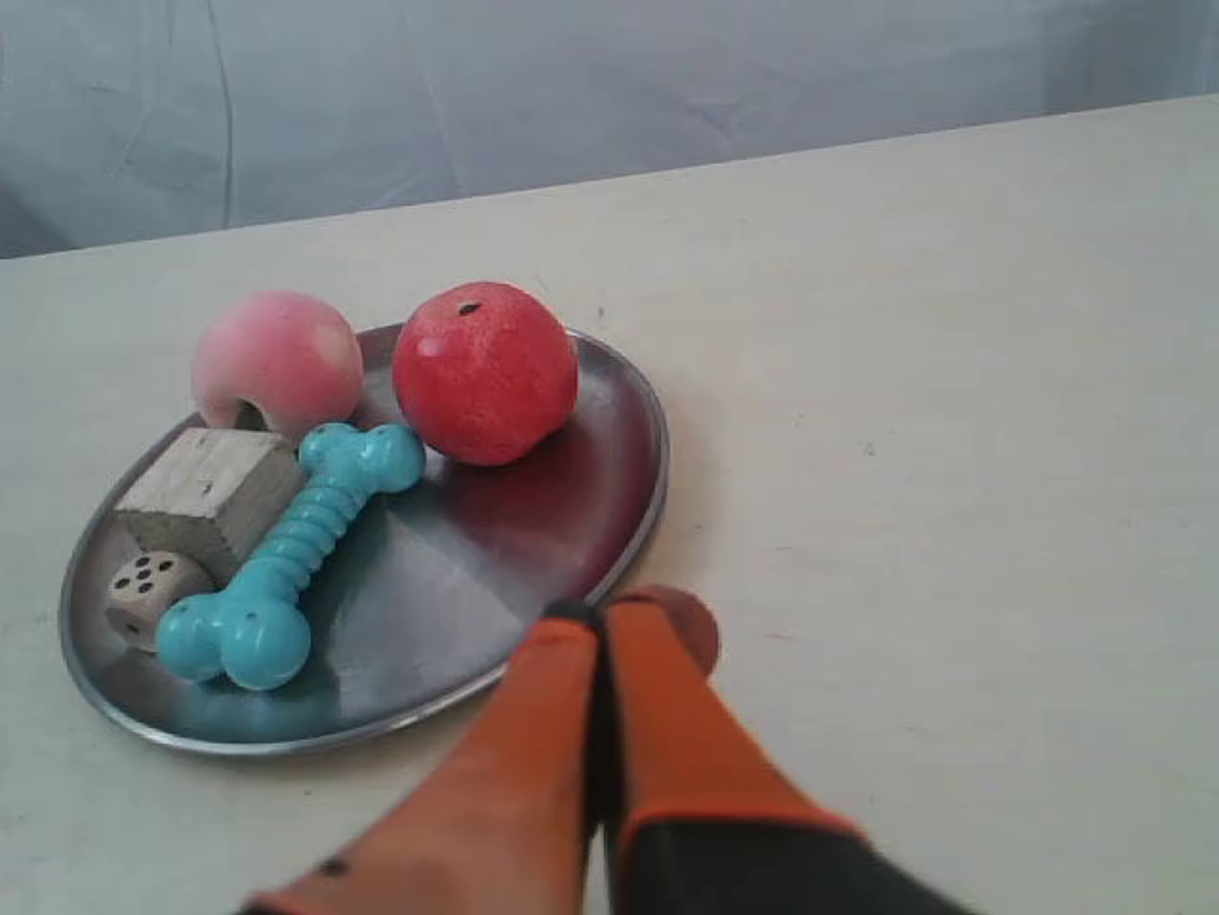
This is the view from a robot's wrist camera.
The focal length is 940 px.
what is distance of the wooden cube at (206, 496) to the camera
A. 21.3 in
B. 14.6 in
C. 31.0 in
B.
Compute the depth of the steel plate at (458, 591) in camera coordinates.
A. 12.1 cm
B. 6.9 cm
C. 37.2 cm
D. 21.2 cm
C.
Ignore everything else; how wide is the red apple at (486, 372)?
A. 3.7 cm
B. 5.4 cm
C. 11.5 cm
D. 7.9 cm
D.
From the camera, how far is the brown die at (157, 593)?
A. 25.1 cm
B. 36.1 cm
B.
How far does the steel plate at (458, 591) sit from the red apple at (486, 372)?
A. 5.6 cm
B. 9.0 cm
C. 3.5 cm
B.
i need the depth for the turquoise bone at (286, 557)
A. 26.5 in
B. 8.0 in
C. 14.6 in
C.
